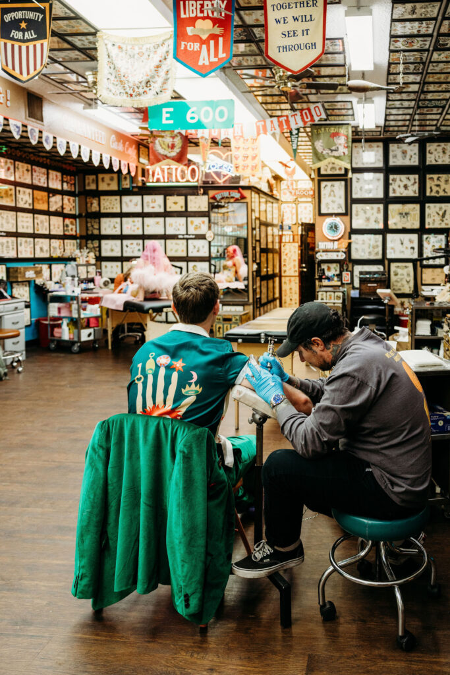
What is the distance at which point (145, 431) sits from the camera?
2.30 meters

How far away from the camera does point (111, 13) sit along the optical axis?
513cm

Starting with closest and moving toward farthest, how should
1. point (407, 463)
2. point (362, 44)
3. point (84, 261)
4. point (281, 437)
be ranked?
point (407, 463) → point (281, 437) → point (362, 44) → point (84, 261)

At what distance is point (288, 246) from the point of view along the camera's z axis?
1644 centimetres

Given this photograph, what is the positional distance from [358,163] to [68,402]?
23.7 ft

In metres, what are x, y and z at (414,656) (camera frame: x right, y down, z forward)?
(0.70, 1.18, 2.18)

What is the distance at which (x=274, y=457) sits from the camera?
2408 millimetres

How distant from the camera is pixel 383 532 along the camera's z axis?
2240 millimetres

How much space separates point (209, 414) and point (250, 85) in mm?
5853

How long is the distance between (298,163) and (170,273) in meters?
4.39

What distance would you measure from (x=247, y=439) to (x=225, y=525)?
82cm

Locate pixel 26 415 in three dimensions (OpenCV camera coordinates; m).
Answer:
(-1.93, 0.76, 5.73)

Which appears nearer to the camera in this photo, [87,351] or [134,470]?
[134,470]

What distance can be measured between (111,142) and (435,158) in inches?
223

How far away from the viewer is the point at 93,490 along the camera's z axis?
2.38 meters

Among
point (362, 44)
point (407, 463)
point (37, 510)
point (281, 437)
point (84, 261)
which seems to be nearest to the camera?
point (407, 463)

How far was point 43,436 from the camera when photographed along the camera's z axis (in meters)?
5.02

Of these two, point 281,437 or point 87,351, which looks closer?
point 281,437

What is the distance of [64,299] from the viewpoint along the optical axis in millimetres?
10000

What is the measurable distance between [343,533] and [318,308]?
1516 millimetres

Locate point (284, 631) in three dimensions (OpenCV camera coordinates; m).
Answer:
(0.24, 1.18, 2.37)

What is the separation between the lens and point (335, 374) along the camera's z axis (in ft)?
7.35

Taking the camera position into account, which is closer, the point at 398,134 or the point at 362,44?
the point at 362,44
